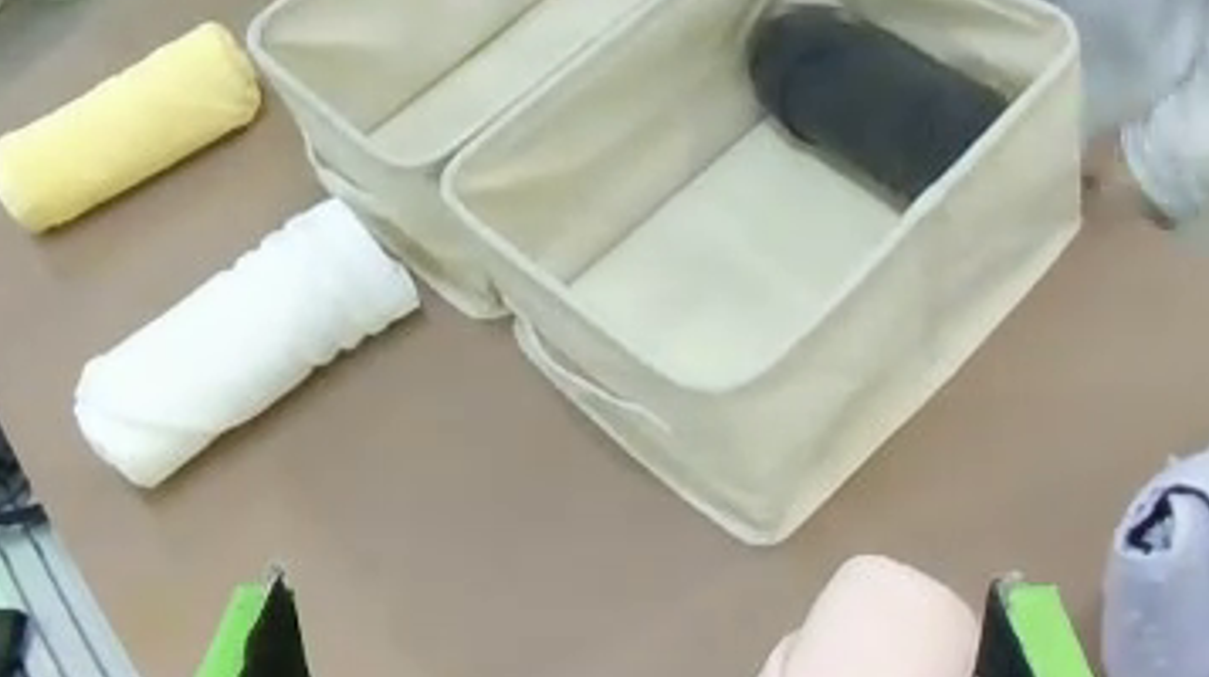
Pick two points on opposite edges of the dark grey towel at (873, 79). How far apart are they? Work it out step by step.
Physical size ~ 8.2 cm
Edge pixels: (830, 158), (897, 37)
Apparent size = sqrt((897 - 830)**2 + (158 - 37)**2) = 138 px
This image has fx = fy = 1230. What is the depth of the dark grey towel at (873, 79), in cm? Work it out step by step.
Distance from the camera = focal length * physical size / apparent size = 1230 * 8.2 / 138 = 73.1 cm
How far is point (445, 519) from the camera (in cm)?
66.7
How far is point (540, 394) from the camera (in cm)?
70.2
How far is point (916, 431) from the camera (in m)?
0.63
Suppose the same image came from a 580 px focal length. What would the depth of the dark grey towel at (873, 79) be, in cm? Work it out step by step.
Distance from the camera = focal length * physical size / apparent size = 580 * 8.2 / 138 = 34.5 cm
